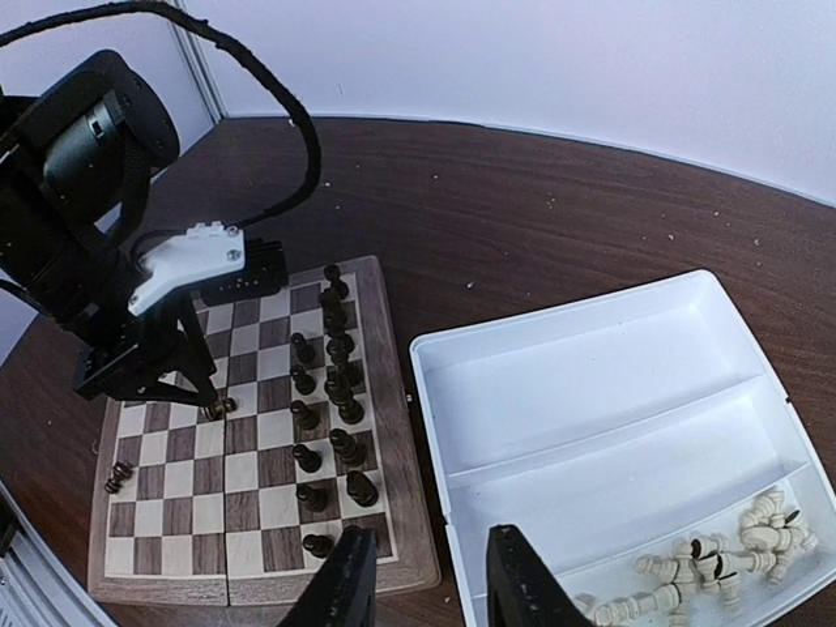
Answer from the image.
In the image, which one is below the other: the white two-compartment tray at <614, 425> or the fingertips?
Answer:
the fingertips
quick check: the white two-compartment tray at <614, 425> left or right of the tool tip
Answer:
right
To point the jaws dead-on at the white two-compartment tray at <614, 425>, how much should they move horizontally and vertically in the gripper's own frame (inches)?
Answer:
6 in right / 4 in down
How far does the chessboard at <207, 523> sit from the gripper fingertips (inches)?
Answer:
10 in
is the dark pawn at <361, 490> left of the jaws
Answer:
yes
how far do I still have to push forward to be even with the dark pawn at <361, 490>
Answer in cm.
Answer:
12 cm
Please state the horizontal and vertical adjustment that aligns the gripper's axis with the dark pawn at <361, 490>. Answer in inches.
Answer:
2 in left / 4 in down
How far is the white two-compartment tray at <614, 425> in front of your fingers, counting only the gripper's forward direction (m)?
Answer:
0.18 m
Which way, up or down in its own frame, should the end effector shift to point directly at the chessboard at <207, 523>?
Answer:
down
